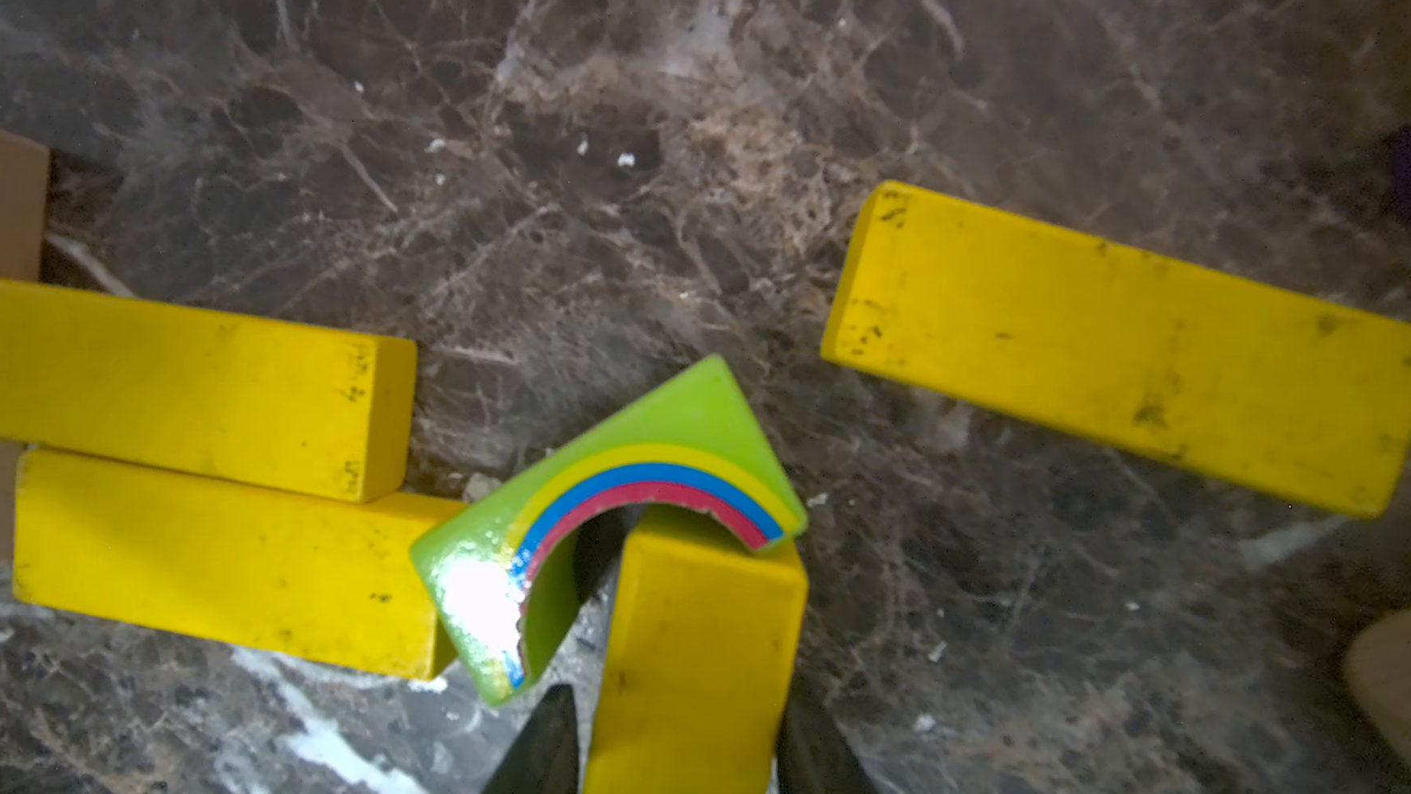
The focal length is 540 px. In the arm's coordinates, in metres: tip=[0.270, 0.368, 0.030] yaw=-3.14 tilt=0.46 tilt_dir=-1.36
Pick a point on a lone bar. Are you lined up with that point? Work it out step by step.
Lone bar: pixel (1127, 346)
Going straight down, the gripper lands at: (678, 707)
Error right in the picture: about 0.073 m
Error up in the picture: about 0.060 m
Picture right, in the arm's axes = (cos(yaw), sin(yaw)) = (cos(-3.14), sin(-3.14)) = (-1.000, -0.002)
Picture up, in the arm's axes = (-sin(yaw), cos(yaw)) = (0.002, -1.000)
Move = error right * picture right + error up * picture up = 0.073 * (-1.000, -0.002) + 0.060 * (0.002, -1.000) = (-0.073, -0.060) m
Goal = tip + move = (0.270, 0.368) + (-0.073, -0.060) = (0.197, 0.308) m
Distance to move = sqrt((-0.073)^2 + (-0.060)^2) = 0.094 m
Lined up (within 0.02 m)? 0.094 >= 0.02, so no
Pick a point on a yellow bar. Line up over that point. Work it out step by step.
Yellow bar: pixel (692, 630)
Going straight down, the gripper lands at: (678, 707)
Error right in the picture: about 0.004 m
Error up in the picture: about 0.018 m
Picture right, in the arm's axes = (cos(yaw), sin(yaw)) = (cos(-3.14), sin(-3.14)) = (-1.000, -0.002)
Picture up, in the arm's axes = (-sin(yaw), cos(yaw)) = (0.002, -1.000)
Move = error right * picture right + error up * picture up = 0.004 * (-1.000, -0.002) + 0.018 * (0.002, -1.000) = (-0.004, -0.018) m
Goal = tip + move = (0.270, 0.368) + (-0.004, -0.018) = (0.266, 0.350) m
Distance to move = sqrt((-0.004)^2 + (-0.018)^2) = 0.018 m
Lined up already (within 0.02 m)? 0.018 < 0.02, so yes
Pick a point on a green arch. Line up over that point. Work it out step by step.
Green arch: pixel (671, 415)
Going straight down, the gripper lands at: (678, 707)
Error right in the picture: about 0.000 m
Error up in the picture: about 0.049 m
Picture right, in the arm's axes = (cos(yaw), sin(yaw)) = (cos(-3.14), sin(-3.14)) = (-1.000, -0.002)
Picture up, in the arm's axes = (-sin(yaw), cos(yaw)) = (0.002, -1.000)
Move = error right * picture right + error up * picture up = 0.000 * (-1.000, -0.002) + 0.049 * (0.002, -1.000) = (0.000, -0.049) m
Goal = tip + move = (0.270, 0.368) + (0.000, -0.049) = (0.270, 0.319) m
Distance to move = sqrt(0.000^2 + (-0.049)^2) = 0.049 m
Lined up already (within 0.02 m)? 0.049 >= 0.02, so no
